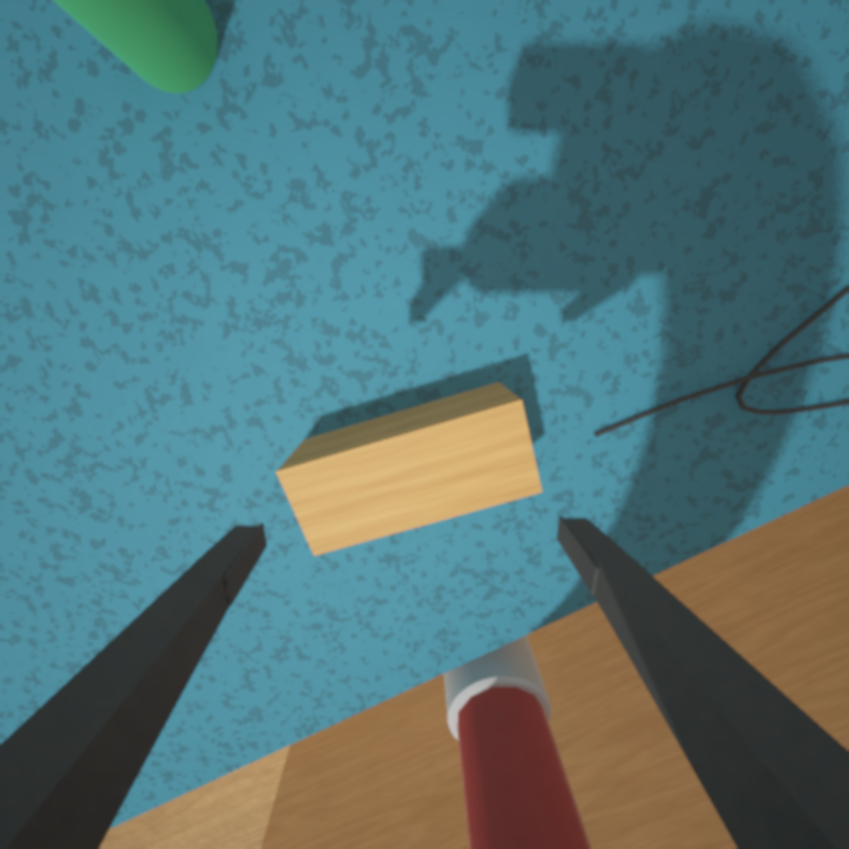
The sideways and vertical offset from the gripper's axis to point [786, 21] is 20.4 cm to the right and 20.7 cm up.
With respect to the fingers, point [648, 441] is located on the right.
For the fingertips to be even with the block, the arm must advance 10.0 cm.
